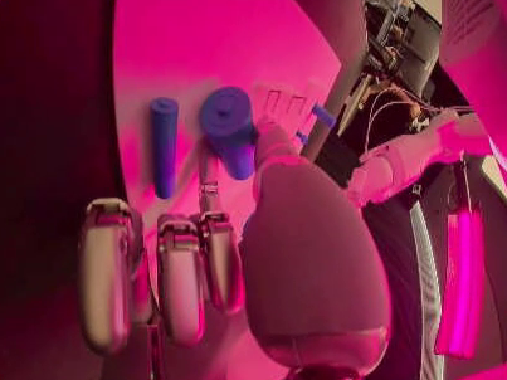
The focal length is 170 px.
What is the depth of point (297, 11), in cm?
11.1
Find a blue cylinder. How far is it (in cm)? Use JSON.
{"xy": [162, 112], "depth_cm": 7.5}
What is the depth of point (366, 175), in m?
0.360
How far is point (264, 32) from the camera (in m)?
0.102
